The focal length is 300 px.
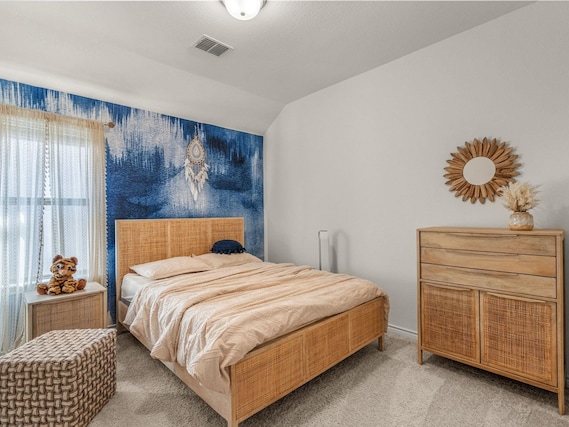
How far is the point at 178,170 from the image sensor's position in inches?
150

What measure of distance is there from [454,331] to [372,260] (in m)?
1.15

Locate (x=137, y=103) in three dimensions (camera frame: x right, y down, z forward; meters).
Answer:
(-1.65, -1.24, 3.43)

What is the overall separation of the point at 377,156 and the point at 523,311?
6.25ft

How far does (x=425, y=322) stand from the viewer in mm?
2492

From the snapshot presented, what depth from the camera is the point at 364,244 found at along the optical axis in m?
3.43

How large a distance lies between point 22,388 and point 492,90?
3887mm

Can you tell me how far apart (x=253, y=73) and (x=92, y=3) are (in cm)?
156

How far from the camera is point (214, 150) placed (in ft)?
13.7

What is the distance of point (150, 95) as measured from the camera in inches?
134

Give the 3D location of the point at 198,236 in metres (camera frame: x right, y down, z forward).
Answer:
(-1.10, 0.30, 3.91)

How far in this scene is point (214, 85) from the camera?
3.61 m

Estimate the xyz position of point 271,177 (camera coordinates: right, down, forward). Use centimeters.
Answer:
(-20, -55, 462)

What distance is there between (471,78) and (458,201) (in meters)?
1.08

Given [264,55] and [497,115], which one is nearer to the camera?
[497,115]

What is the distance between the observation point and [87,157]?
3075mm

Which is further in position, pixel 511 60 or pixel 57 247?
pixel 57 247

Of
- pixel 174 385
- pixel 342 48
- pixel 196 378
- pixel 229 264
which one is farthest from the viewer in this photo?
pixel 229 264

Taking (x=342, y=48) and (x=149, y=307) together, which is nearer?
(x=149, y=307)

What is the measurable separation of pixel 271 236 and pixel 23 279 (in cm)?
288

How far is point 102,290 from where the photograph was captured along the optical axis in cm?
279

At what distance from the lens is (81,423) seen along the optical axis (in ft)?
5.86

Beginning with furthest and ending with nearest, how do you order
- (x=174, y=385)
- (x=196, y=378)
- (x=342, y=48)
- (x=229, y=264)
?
1. (x=229, y=264)
2. (x=342, y=48)
3. (x=174, y=385)
4. (x=196, y=378)
